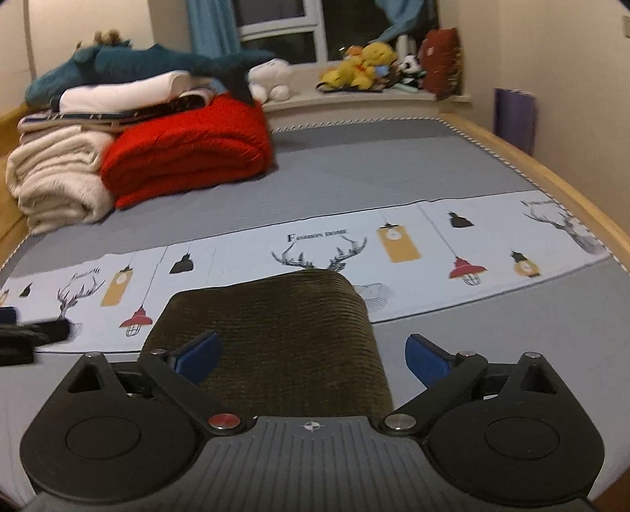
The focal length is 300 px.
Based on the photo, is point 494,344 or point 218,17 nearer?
point 494,344

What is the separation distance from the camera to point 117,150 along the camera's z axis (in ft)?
2.500

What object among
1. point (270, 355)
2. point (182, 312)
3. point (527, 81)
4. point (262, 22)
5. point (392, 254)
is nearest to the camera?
point (270, 355)

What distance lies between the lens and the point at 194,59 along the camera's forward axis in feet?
2.664

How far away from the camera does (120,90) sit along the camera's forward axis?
74.6cm

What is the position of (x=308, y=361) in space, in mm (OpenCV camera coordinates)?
(-7, 117, 319)

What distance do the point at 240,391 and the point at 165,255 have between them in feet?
1.480

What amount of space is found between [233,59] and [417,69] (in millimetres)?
969

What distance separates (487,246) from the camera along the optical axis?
20.74 inches

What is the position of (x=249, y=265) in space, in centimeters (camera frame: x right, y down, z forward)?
(-12.7, 1.9, 56.9)

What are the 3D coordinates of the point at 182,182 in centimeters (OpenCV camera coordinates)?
(-42.4, -24.0, 87.0)

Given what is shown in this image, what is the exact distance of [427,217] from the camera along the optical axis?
0.627 metres

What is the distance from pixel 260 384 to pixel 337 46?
2.218 meters

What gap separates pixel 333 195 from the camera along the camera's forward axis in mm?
748

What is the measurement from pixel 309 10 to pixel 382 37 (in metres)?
0.609

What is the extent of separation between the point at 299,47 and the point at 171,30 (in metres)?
0.964

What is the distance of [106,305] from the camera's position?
51.3 cm

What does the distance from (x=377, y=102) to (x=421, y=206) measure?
0.850 meters

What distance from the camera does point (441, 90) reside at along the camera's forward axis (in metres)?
1.189

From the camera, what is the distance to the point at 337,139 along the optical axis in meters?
1.132

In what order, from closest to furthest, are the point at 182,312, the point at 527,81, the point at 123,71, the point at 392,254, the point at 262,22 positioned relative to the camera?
the point at 182,312 → the point at 392,254 → the point at 123,71 → the point at 527,81 → the point at 262,22

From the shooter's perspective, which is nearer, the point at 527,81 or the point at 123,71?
the point at 123,71

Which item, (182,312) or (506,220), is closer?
(182,312)
